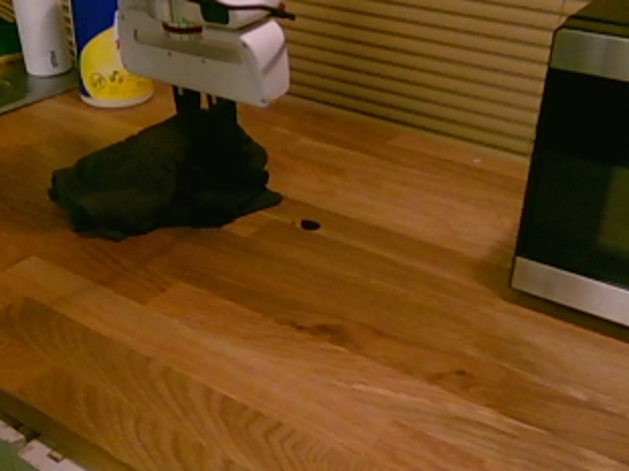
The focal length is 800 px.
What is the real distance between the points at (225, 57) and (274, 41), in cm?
5.2
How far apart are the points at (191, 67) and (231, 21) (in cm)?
9.5
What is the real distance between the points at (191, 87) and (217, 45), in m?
0.07
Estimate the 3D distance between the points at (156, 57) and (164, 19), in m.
0.08
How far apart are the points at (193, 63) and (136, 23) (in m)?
0.08
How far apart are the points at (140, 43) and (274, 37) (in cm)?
16.1
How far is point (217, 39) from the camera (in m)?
0.73
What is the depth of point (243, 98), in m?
0.76
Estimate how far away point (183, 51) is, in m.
0.78
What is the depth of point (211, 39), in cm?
74.3
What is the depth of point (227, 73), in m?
0.75
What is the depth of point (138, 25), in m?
0.80
